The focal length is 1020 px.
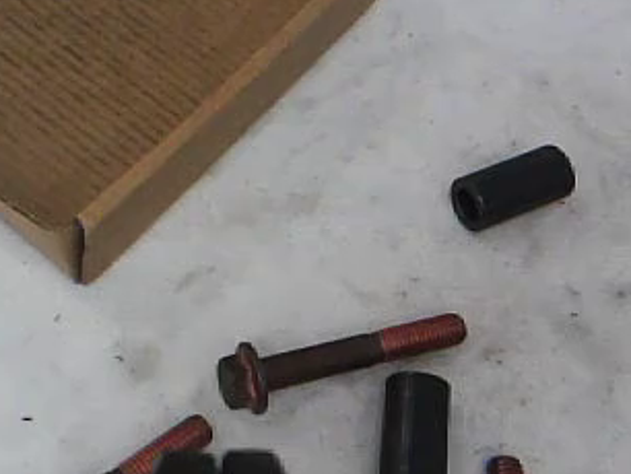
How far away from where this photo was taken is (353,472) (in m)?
0.282

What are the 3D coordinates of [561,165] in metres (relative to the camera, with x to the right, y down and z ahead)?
(0.074, -0.022, 0.322)

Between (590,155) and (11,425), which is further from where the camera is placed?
(590,155)

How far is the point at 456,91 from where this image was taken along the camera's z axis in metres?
0.347

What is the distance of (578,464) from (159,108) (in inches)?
6.50

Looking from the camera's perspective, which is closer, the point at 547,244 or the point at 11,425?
the point at 11,425

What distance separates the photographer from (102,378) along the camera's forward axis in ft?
0.930

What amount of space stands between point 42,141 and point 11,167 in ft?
0.044

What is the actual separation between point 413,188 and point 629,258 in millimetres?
68

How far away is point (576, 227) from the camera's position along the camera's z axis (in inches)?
12.95

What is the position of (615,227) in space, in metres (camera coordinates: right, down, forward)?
(0.092, -0.003, 0.331)

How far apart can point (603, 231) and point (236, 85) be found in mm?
125

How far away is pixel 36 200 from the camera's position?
1.000ft

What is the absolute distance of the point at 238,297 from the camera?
30.1 centimetres

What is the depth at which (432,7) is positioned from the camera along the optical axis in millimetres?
363

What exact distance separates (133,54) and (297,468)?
0.484ft

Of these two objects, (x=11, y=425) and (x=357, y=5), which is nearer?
(x=11, y=425)

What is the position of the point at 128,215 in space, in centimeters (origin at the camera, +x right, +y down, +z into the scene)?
(-5.4, -0.6, 28.9)

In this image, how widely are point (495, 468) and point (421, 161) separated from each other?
10.1 cm

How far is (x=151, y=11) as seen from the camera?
345 mm

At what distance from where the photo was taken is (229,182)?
0.320 m
